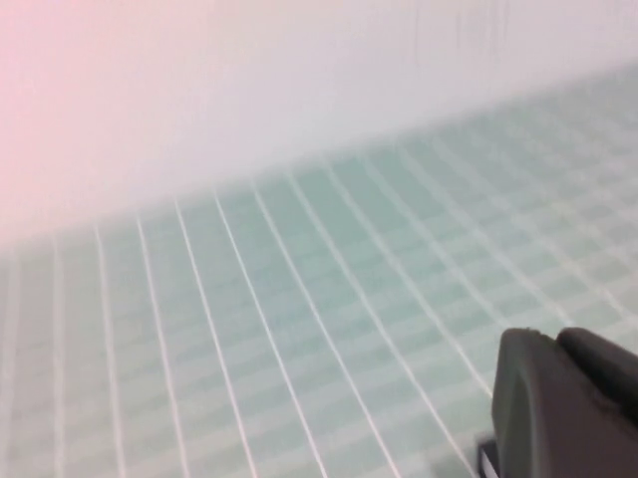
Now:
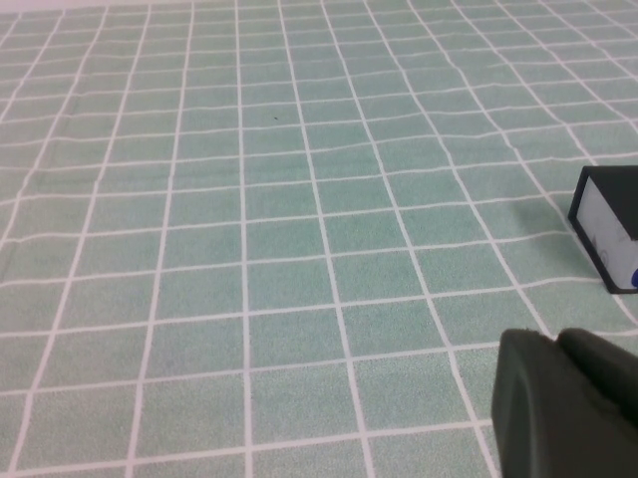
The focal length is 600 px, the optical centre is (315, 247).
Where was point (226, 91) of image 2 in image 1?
[155, 353]
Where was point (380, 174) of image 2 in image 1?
[312, 440]
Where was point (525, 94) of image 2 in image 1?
[419, 301]
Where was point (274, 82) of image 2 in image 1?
[197, 330]
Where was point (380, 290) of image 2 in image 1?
out of view
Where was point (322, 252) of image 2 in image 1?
out of view
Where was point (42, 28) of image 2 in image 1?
out of view
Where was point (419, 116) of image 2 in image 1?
[333, 350]
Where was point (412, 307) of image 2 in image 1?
out of view
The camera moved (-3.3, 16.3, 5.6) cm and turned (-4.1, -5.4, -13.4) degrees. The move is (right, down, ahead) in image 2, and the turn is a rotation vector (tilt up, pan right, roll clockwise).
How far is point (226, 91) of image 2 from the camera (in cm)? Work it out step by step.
Match in image 1: (155, 353)
Lens distortion: small
Corrected for the turn = (155, 353) rotated by (4.1, 5.4, 13.4) degrees = (200, 276)
Disparity in y = 276 - 91 = 185 px
Pixels from centre = 276 - 247 = 29 px
Depth = (focal length * move down - pixels from centre * move ahead) / disparity = (600 * 16.3 - 29 * 5.6) / 185 = (9780 - 162.4) / 185 = 9617.6 / 185 = 52.0 cm
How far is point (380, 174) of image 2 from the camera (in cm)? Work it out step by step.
Match in image 1: (312, 440)
Lens distortion: small
Corrected for the turn = (312, 440) rotated by (4.1, 5.4, 13.4) degrees = (329, 395)
Disparity in y = 395 - 174 = 221 px
Pixels from centre = 395 - 247 = 148 px
Depth = (focal length * move down - pixels from centre * move ahead) / disparity = (600 * 16.3 - 148 * 5.6) / 221 = (9780 - 828.8) / 221 = 8951.2 / 221 = 40.5 cm
